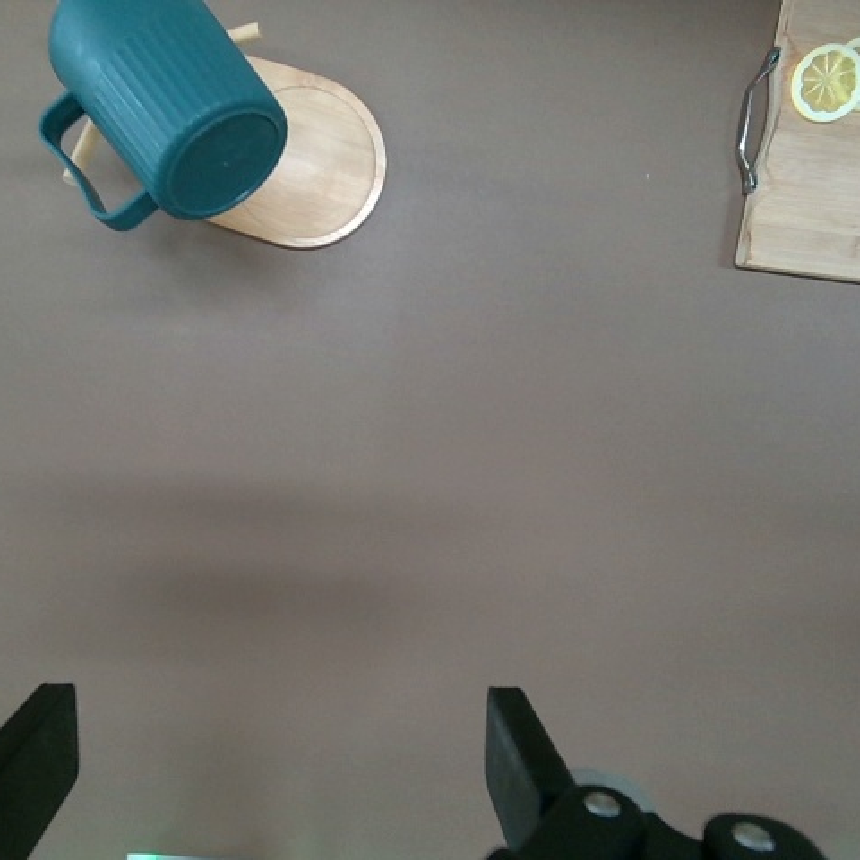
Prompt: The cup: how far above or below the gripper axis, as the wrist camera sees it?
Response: The end-effector-frame vertical offset from the gripper line to the cup comes out to 20.5cm up.

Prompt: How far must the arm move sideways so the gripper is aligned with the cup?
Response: With respect to the gripper tips, the lateral displacement of the cup is 6.2cm left.

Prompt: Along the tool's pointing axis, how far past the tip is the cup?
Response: Along the tool axis, the cup sits beyond the tool tip by 17.4cm.

